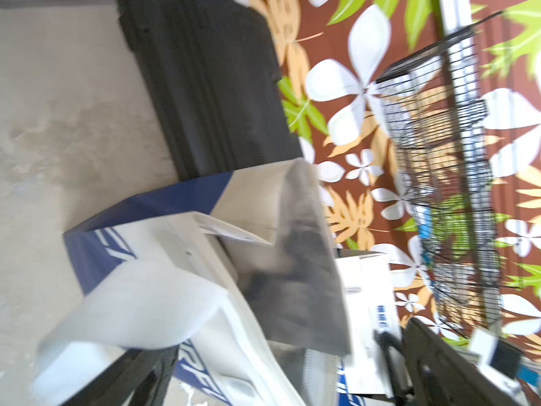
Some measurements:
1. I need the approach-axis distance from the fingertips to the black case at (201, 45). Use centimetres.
34.5 centimetres ahead.
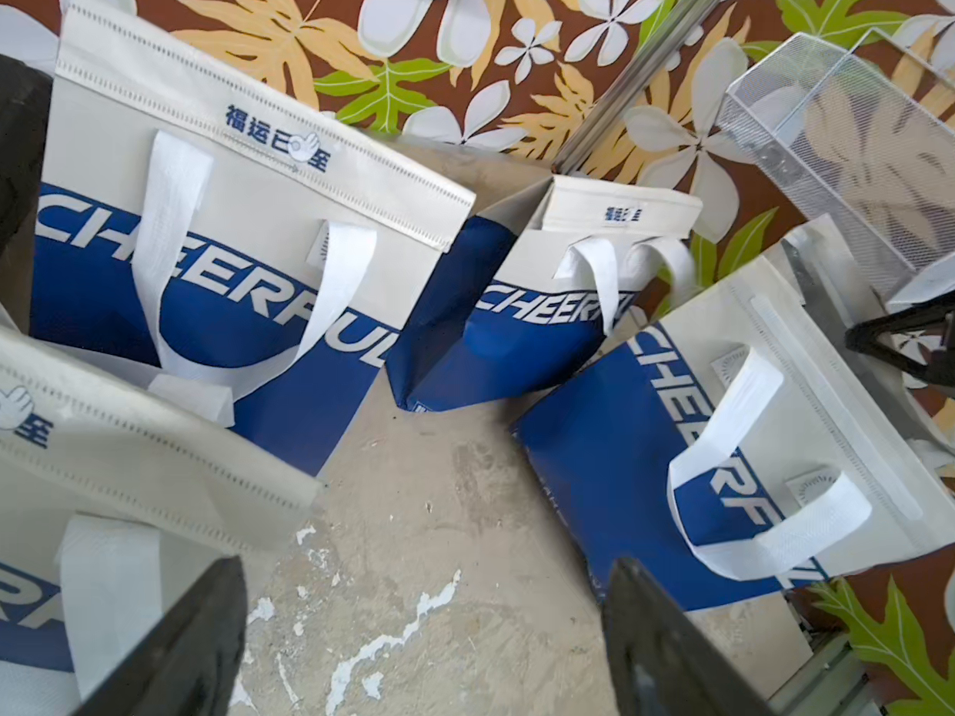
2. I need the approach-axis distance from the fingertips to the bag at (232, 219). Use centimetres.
19.6 centimetres ahead.
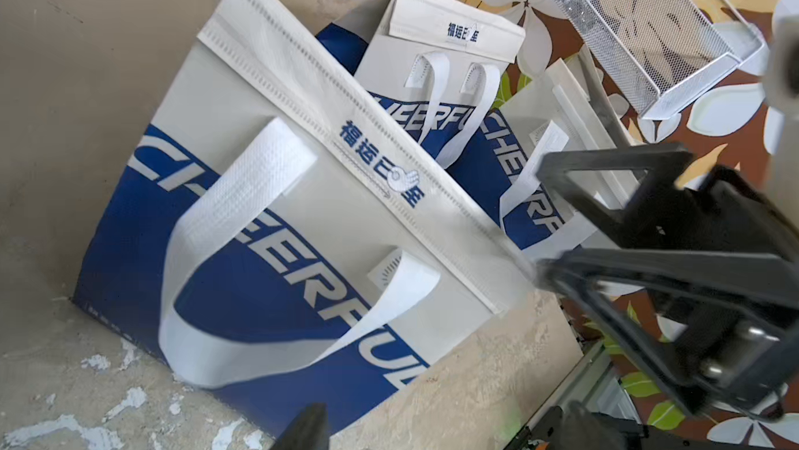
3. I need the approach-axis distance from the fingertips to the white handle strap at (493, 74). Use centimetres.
35.0 centimetres ahead.
